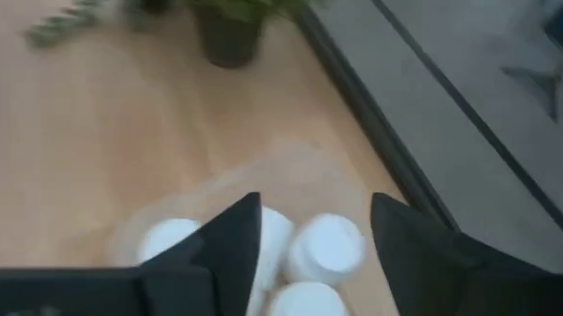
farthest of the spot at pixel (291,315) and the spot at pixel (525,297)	The spot at pixel (291,315).
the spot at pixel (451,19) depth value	2034mm.
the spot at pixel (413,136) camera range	1499mm.
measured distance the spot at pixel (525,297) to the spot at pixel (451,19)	2451mm.
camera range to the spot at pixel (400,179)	301mm.
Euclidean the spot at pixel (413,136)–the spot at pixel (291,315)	1488mm.
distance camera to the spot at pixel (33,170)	254mm.
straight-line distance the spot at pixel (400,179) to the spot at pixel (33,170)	322mm.
